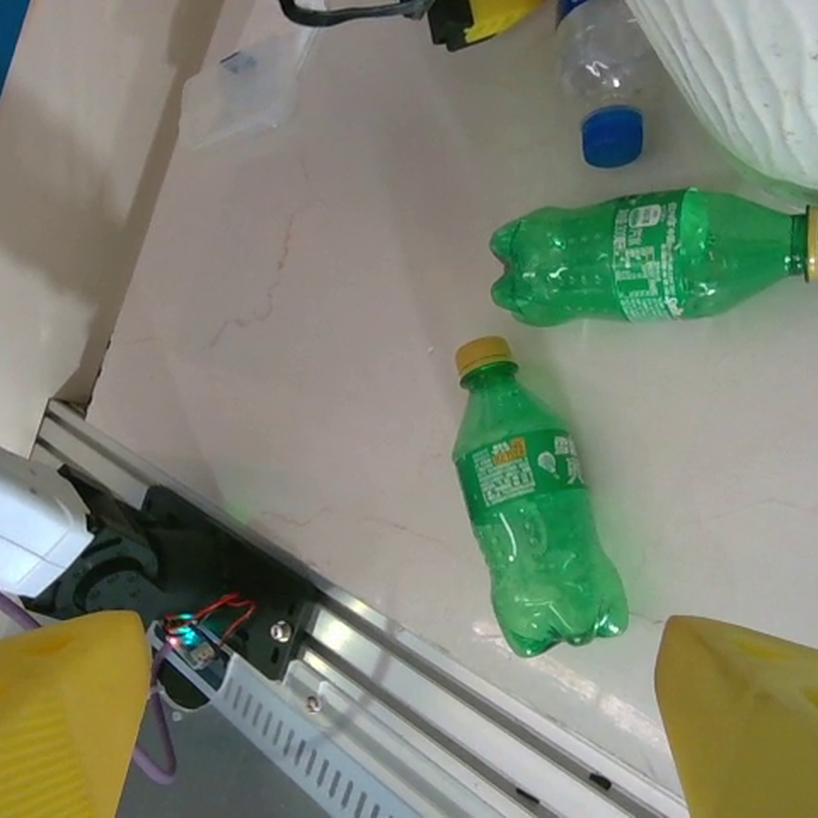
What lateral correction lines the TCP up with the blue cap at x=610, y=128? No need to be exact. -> Right: 107 millimetres
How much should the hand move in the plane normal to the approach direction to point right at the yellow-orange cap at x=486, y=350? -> Right: 45 millimetres / down: 59 millimetres
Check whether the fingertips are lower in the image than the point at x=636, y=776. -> No
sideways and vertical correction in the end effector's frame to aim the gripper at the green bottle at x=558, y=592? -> Right: 71 millimetres / down: 137 millimetres
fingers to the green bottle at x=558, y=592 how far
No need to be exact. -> 225 millimetres
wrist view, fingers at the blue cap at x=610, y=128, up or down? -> Up
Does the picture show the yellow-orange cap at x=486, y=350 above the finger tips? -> Yes
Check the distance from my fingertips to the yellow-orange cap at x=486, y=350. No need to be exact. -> 272 millimetres
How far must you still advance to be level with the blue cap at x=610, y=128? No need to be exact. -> 303 millimetres
